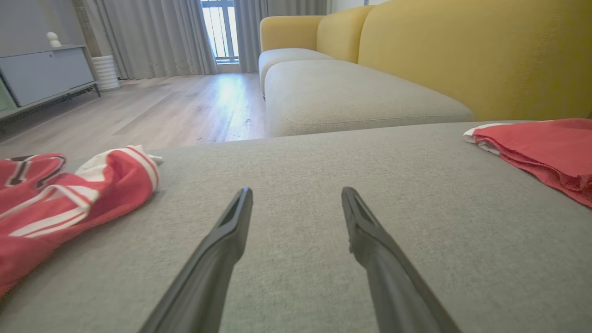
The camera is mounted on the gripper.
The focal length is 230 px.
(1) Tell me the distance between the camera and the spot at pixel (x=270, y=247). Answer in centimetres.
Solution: 17.1 cm.
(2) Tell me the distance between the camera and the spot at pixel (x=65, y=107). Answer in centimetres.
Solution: 201.4 cm.
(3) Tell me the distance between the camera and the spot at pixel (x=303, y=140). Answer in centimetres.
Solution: 34.4 cm.
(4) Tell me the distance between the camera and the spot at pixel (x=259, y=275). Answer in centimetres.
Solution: 15.2 cm.
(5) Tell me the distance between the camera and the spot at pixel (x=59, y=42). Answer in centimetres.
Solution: 214.5 cm.
